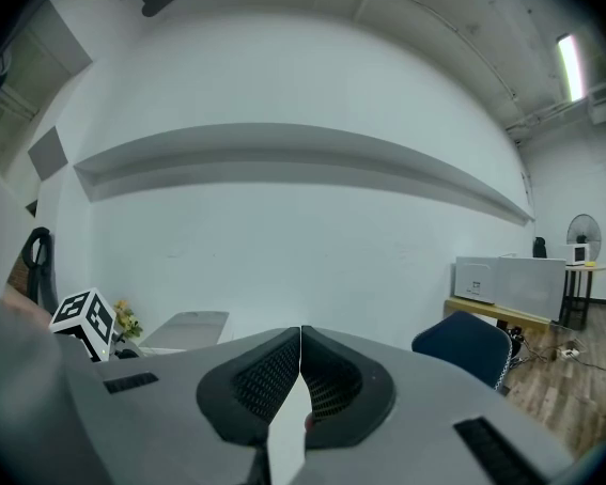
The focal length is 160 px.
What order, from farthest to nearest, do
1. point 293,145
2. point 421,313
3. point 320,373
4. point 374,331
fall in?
point 421,313, point 374,331, point 293,145, point 320,373

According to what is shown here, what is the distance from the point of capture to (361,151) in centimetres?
63.2

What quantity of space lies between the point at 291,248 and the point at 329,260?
163 mm

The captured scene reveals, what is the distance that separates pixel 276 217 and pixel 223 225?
0.202 meters

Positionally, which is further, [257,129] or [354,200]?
[354,200]

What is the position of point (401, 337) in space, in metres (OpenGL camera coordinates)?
(0.521, -0.494, -0.702)

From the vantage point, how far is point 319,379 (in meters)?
0.073

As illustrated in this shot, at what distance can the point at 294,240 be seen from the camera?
62.0 cm

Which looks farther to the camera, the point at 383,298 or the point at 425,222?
the point at 425,222

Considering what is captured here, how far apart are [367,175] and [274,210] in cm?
46.0

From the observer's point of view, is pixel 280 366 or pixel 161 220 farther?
pixel 161 220

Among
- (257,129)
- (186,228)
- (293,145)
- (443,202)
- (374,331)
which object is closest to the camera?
(257,129)

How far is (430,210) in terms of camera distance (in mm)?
775

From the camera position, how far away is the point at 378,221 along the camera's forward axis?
698 mm

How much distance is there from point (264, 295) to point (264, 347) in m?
0.552

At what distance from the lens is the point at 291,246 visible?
24.26 inches

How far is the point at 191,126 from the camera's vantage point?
1.351ft

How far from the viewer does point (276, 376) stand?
0.070 meters

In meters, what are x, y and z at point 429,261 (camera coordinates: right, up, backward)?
(0.690, -0.097, -0.755)

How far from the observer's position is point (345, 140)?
1.858 feet

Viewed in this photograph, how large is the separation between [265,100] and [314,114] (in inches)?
7.22

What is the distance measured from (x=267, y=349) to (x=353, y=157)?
0.801 meters

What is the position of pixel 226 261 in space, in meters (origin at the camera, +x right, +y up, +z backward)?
(-0.288, -0.069, -0.567)
